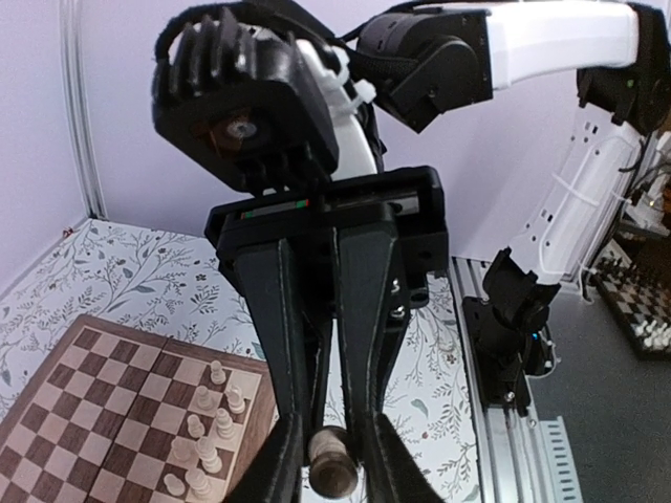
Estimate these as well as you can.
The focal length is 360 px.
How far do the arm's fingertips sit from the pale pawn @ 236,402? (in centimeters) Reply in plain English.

The gap from the gripper tips to the pale pawn @ 236,402 is around 27.2 centimeters.

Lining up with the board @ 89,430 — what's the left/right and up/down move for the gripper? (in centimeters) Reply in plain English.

To point right at the board @ 89,430, I need to shift 24.2 centimeters to the left and 19.2 centimeters down.

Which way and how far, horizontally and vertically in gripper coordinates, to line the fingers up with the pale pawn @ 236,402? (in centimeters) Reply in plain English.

To center the pale pawn @ 236,402 on the tool axis, the gripper moves 9.7 centimeters to the left and 19.4 centimeters down.

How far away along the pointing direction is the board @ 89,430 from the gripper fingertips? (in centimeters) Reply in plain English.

Along where the gripper points, the separation between its tips and the board @ 89,430 is 9.8 centimeters.

